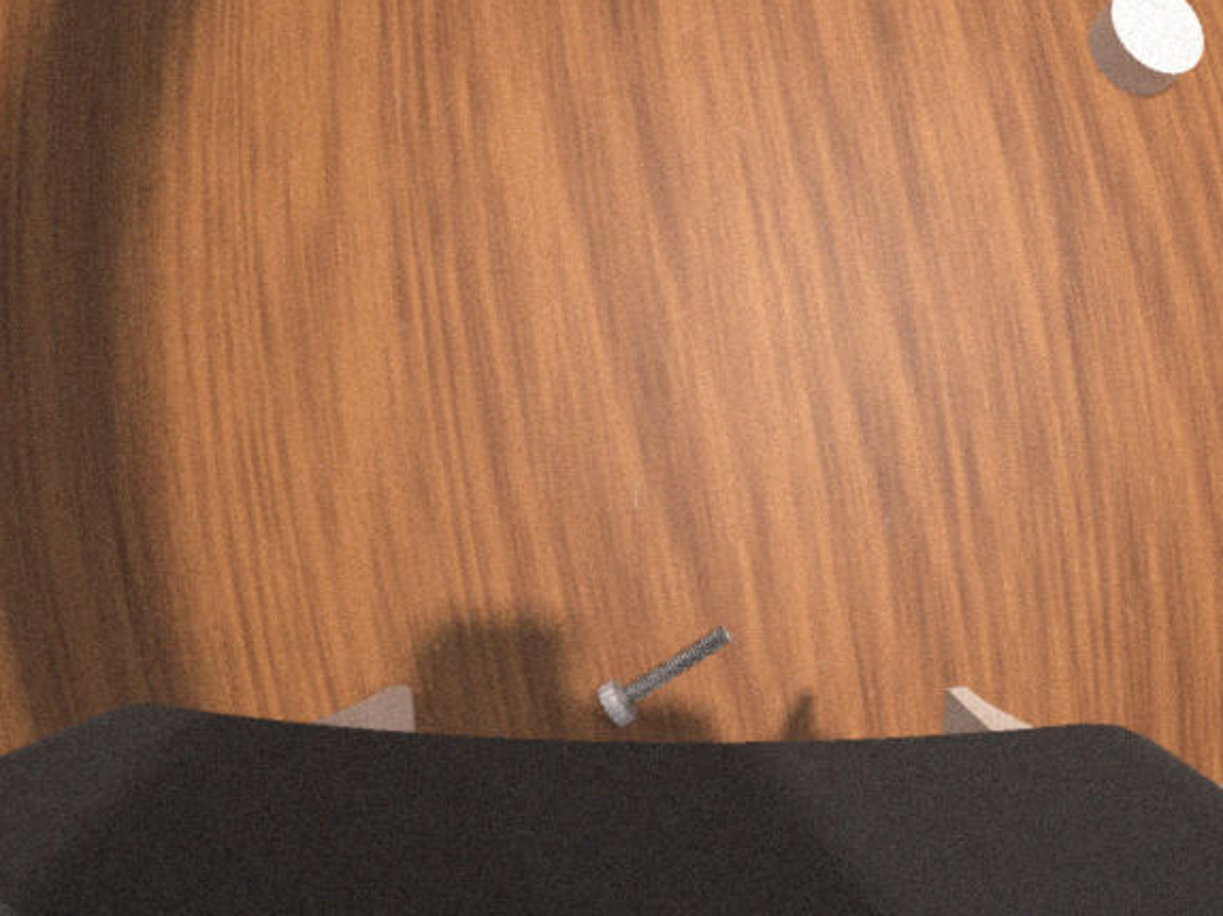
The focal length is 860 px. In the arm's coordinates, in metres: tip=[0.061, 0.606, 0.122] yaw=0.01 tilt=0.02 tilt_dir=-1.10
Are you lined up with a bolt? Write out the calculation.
Bolt: pixel (650, 682)
Spot straight below the gripper: (692, 605)
Offset right in the picture ≈ -0.012 m
Offset up in the picture ≈ -0.022 m
Picture right, in the arm's axes = (cos(yaw), sin(yaw)) = (cos(0.01), sin(0.01)) = (1.000, 0.010)
Picture up, in the arm's axes = (-sin(yaw), cos(yaw)) = (-0.010, 1.000)
Move = offset right × picture right + offset up × picture up = -0.012 × (1.000, 0.010) + (-0.022) × (-0.010, 1.000) = (-0.012, -0.022) m
New position = tip + move = (0.061, 0.606) + (-0.012, -0.022) = (0.049, 0.584) m
Length of the move = √((-0.012)² + (-0.022)²) = 0.025 m
Lined up (within 0.02 m)? 0.025 ≥ 0.02, so no
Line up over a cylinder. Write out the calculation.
Cylinder: pixel (1145, 39)
Spot straight below the gripper: (692, 605)
Offset right in the picture ≈ 0.149 m
Offset up in the picture ≈ 0.183 m
Picture right, in the arm's axes = (cos(yaw), sin(yaw)) = (cos(0.01), sin(0.01)) = (1.000, 0.010)
Picture up, in the arm's axes = (-sin(yaw), cos(yaw)) = (-0.010, 1.000)
Move = offset right × picture right + offset up × picture up = 0.149 × (1.000, 0.010) + 0.183 × (-0.010, 1.000) = (0.147, 0.184) m
New position = tip + move = (0.061, 0.606) + (0.147, 0.184) = (0.208, 0.790) m
Length of the move = √(0.147² + 0.184²) = 0.236 m
Lined up already (within 0.02 m)? 0.236 ≥ 0.02, so no
